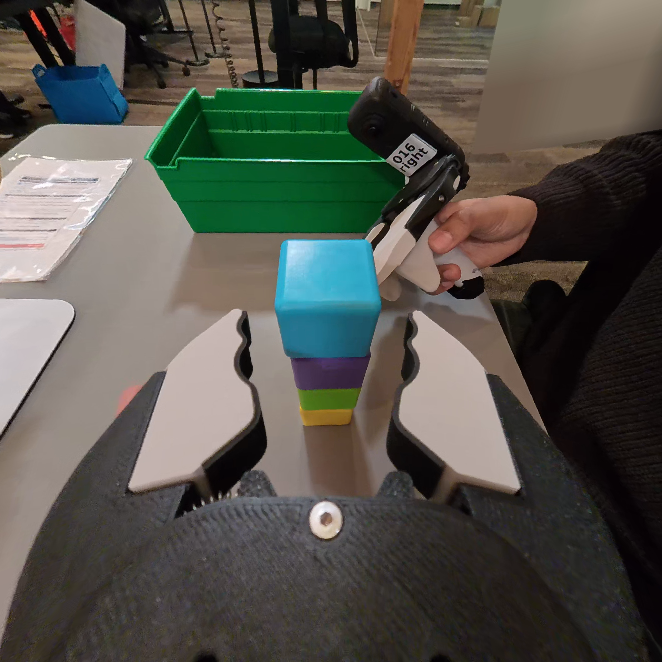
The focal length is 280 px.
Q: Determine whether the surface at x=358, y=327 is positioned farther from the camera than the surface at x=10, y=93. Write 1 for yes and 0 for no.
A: 0
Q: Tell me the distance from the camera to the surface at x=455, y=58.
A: 3346mm
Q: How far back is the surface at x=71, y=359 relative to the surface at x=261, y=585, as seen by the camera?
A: 231mm
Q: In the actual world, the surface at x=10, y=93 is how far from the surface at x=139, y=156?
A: 3584mm
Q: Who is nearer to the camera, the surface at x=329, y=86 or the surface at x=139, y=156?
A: the surface at x=139, y=156
